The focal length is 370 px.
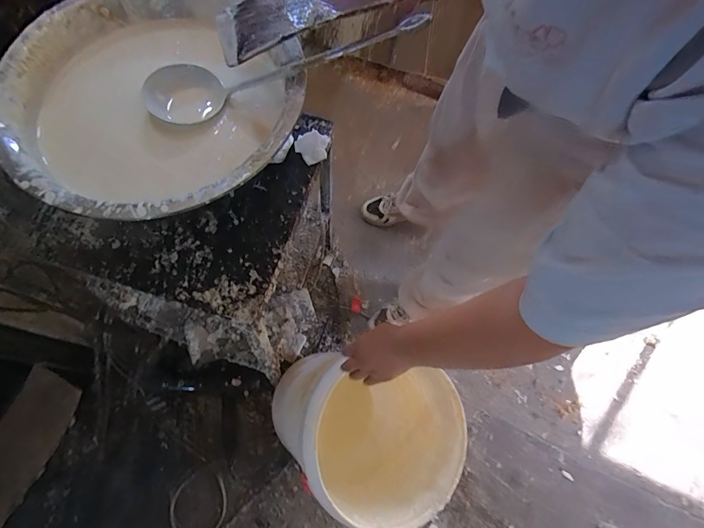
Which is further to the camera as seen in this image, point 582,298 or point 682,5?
point 582,298

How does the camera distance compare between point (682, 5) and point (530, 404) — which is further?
point (530, 404)

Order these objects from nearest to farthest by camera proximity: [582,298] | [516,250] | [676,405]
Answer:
1. [582,298]
2. [516,250]
3. [676,405]

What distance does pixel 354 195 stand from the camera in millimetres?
1258

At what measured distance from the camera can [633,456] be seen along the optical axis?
98.1 cm

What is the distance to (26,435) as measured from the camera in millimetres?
904

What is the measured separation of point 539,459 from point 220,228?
0.966 m

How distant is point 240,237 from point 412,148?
87.8 centimetres

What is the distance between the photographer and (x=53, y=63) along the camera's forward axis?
0.550 metres

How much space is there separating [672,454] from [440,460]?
27.75 inches

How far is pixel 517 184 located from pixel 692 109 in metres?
0.386

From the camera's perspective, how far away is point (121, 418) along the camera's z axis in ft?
3.047

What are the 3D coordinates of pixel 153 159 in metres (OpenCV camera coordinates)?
(-0.280, -0.146, 0.513)

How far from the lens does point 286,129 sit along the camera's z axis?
1.633 feet

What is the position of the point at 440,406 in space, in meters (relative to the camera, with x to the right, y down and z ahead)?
(0.171, 0.281, 0.738)

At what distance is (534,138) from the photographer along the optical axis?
0.476m

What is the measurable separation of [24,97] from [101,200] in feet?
0.748

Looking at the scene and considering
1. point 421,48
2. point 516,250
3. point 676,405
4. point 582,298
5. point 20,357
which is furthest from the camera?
point 421,48

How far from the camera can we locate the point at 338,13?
18.41 inches

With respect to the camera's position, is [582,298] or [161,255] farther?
[161,255]

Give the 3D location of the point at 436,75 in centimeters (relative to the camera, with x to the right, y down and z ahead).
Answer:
(27.8, -63.3, 130.3)

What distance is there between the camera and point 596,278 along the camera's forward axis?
0.730ft

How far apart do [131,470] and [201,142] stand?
891mm
